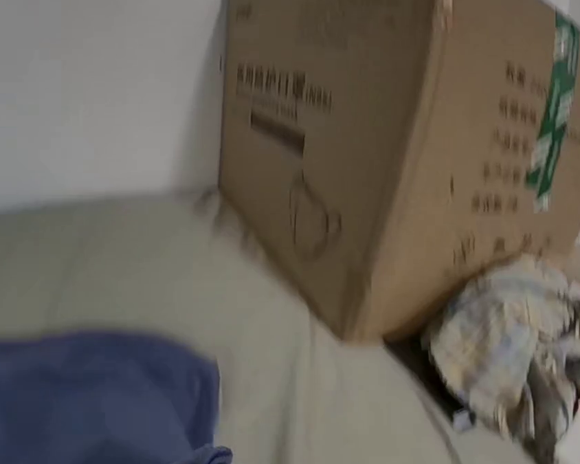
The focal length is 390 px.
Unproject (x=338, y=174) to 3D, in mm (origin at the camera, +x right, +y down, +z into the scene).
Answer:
(62, -73, 492)

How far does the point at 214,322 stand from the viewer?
1.587 ft

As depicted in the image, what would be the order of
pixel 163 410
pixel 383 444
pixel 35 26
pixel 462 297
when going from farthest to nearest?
pixel 35 26, pixel 462 297, pixel 383 444, pixel 163 410

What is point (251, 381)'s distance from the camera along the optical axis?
403mm

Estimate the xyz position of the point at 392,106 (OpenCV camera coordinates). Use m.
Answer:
(0.108, -0.131, 0.392)

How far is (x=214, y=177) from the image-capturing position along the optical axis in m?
0.956

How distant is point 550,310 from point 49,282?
726 millimetres

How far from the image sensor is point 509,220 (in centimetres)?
50.3

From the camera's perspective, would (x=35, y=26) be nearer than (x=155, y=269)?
No

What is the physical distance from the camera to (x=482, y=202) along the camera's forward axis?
1.508 feet

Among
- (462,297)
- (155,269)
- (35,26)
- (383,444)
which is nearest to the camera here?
(383,444)

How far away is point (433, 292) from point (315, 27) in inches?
15.20

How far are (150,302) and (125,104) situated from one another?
502mm

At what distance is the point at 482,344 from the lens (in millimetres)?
423

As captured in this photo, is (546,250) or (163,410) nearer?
(163,410)

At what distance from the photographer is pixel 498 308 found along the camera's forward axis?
0.433 meters

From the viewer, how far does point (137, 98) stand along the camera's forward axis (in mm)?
790

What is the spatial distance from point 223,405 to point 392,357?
235mm

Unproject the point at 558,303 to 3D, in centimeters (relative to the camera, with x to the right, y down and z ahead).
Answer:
(39.4, 8.2, 48.4)

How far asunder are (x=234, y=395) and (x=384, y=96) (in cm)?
35.3

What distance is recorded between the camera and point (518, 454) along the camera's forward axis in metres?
0.360

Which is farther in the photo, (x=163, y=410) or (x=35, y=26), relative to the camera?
(x=35, y=26)

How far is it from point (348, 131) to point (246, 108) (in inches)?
13.33
